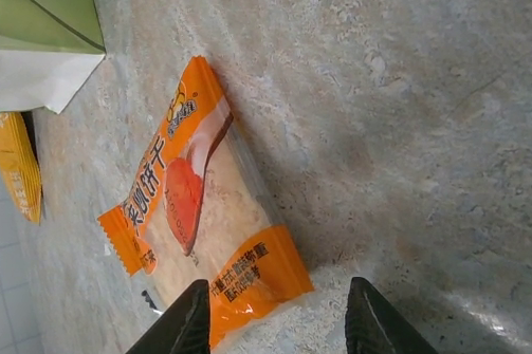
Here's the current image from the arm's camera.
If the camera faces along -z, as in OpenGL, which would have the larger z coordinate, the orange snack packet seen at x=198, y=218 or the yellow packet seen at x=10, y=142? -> The orange snack packet
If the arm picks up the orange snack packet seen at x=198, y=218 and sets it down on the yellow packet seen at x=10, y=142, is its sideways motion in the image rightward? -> No
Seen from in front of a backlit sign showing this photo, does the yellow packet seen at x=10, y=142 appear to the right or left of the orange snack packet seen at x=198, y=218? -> Left
